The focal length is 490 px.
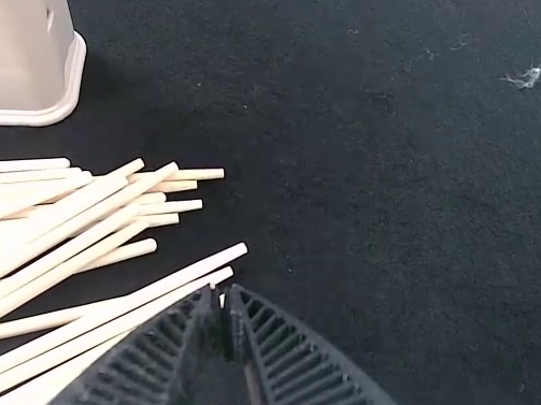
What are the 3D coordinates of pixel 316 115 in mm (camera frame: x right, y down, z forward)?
(24, -45, 255)

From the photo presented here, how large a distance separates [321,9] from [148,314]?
8.21 inches

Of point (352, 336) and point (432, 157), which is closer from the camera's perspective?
point (352, 336)

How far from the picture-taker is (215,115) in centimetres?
24.9

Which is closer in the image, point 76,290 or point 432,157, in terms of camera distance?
point 76,290

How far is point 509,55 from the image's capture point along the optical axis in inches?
11.44

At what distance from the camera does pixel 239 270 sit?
207 mm

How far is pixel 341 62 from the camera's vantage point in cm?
27.6

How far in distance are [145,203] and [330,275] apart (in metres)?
0.087

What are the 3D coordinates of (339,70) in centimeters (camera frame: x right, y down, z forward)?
(3.8, -7.3, 27.3)

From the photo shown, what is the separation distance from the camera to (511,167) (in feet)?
0.814

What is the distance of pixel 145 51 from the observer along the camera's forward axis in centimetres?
26.8

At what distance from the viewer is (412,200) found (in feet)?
0.764

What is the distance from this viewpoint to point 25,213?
202mm

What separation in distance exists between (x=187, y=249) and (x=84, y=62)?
0.408 ft

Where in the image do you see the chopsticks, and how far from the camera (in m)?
(46,233), 0.197 m

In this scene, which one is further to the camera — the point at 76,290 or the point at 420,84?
the point at 420,84

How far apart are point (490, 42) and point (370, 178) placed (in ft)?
0.424
